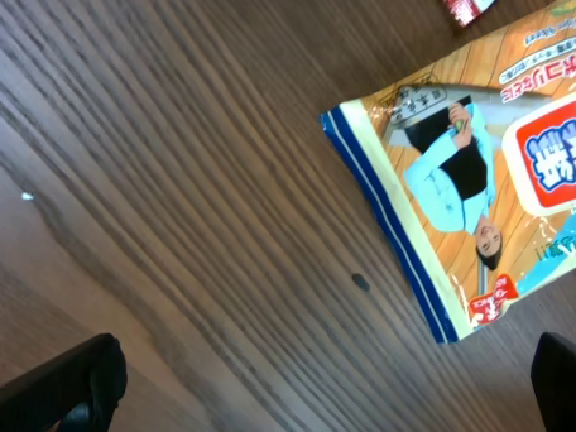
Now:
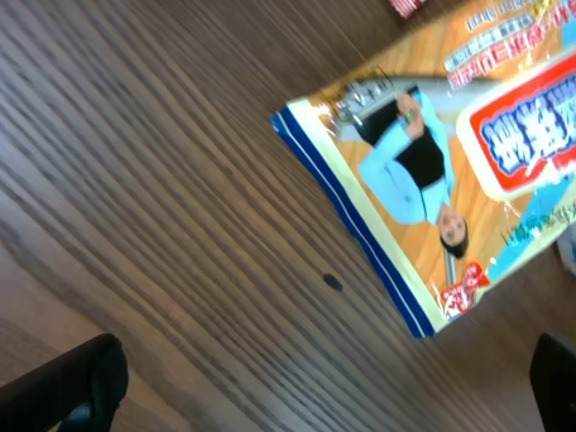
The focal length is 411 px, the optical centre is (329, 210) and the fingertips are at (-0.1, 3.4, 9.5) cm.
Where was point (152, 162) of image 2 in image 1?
[198, 150]
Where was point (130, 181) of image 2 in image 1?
[175, 167]
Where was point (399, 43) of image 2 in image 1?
[454, 52]
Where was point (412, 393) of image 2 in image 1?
[425, 396]
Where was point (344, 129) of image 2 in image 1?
[393, 133]
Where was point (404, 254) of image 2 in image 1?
[439, 261]
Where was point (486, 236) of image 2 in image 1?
[519, 249]
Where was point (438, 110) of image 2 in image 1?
[487, 122]
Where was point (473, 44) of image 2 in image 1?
[528, 59]
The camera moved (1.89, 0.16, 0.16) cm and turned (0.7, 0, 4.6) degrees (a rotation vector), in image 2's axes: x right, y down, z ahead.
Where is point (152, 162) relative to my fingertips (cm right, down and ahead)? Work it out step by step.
Same point in image 1: (198, 150)
Lens distortion: small
Without the rotation = (198, 150) rotated by (-0.7, 0, -4.6) degrees = (194, 166)
Disparity in x = 194 − 152 = 42 px
Pixels from centre = 194 − 329 = -135 px
Depth = (focal length × move right − pixels from centre × move ahead) / disparity = (411 × 1.89 − (-135) × 0.16) / 42 = (776.79 − (-21.6)) / 42 = 798.39 / 42 = 19.0 cm
Right of the camera = (x − centre x) × depth / focal length = (152 − 329) × 19.0 / 411 = -8.2 cm
Down from the camera = (y − centre y) × depth / focal length = (162 − 210) × 19.0 / 411 = -2.2 cm
Offset = (right, down, depth) − fingertips = (-8.2, -2.2, 19.0) − (-0.1, 3.4, 9.5) = (-8.1, -5.6, 9.5) cm
If I closed now, would that point be between the fingertips? no
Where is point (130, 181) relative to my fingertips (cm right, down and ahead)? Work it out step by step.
Same point in image 1: (175, 167)
Lens distortion: small
Without the rotation = (175, 167) rotated by (-0.7, 0, -4.6) degrees = (172, 185)
Disparity in x = 172 − 130 = 42 px
Pixels from centre = 172 − 329 = -157 px
Depth = (focal length × move right − pixels from centre × move ahead) / disparity = (411 × 1.89 − (-157) × 0.16) / 42 = (776.79 − (-25.12)) / 42 = 801.91 / 42 = 19.1 cm
Right of the camera = (x − centre x) × depth / focal length = (130 − 329) × 19.1 / 411 = -9.2 cm
Down from the camera = (y − centre y) × depth / focal length = (181 − 210) × 19.1 / 411 = -1.3 cm
Offset = (right, down, depth) − fingertips = (-9.2, -1.3, 19.1) − (-0.1, 3.4, 9.5) = (-9.1, -4.7, 9.6) cm
If I closed now, would that point be between the fingertips? no
